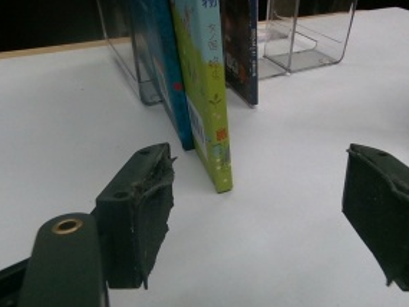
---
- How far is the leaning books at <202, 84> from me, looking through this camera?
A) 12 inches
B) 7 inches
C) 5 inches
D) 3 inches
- B
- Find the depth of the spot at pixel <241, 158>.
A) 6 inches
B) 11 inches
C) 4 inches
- B
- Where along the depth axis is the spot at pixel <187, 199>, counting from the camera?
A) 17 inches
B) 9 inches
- B
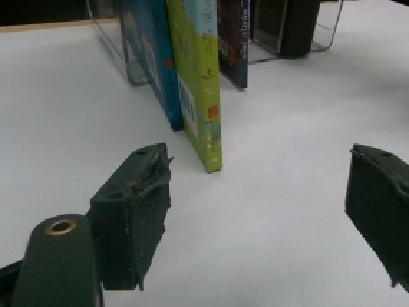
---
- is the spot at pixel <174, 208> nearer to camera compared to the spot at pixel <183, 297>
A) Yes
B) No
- B
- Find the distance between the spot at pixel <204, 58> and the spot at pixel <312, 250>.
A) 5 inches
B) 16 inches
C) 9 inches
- A
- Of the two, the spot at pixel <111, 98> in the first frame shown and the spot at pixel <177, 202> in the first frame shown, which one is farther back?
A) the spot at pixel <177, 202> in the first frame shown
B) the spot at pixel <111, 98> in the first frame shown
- B
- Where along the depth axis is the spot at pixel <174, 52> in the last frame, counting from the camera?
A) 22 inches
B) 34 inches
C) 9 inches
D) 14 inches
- C
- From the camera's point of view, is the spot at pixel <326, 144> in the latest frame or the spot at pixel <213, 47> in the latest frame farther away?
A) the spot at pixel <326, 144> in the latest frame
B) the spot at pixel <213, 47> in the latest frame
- A
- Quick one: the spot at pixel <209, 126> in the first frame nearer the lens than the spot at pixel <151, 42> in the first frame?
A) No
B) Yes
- B
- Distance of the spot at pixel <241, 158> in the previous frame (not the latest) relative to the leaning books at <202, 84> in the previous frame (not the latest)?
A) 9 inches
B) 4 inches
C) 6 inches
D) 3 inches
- B
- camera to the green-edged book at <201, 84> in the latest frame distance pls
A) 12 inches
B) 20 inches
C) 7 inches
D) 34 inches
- C
